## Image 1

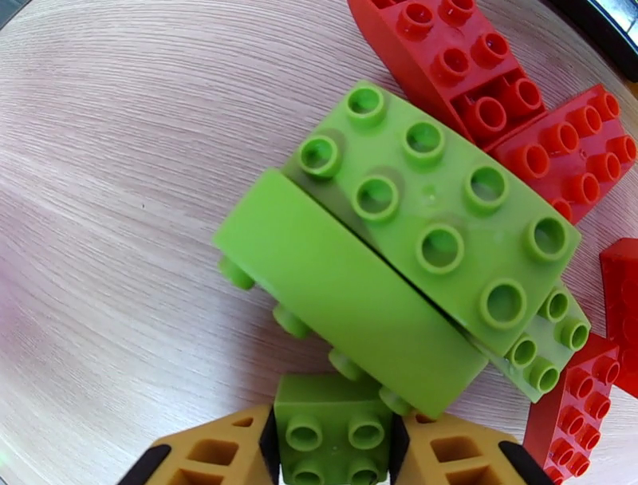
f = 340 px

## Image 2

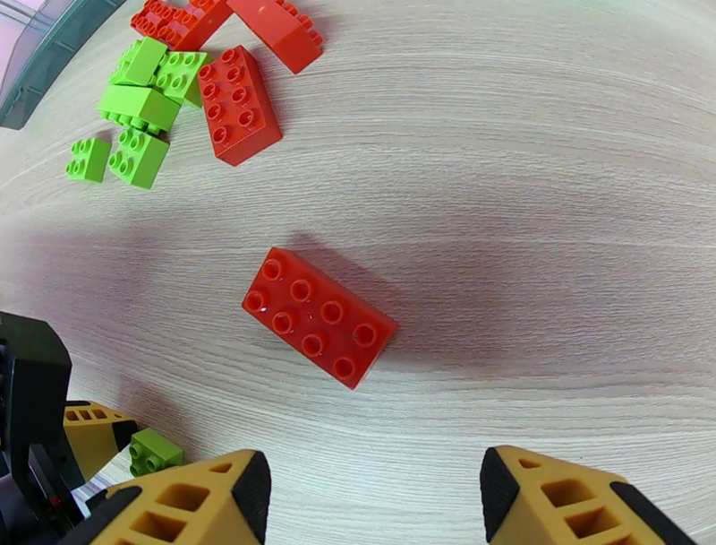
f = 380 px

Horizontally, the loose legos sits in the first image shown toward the right.
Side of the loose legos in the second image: left.
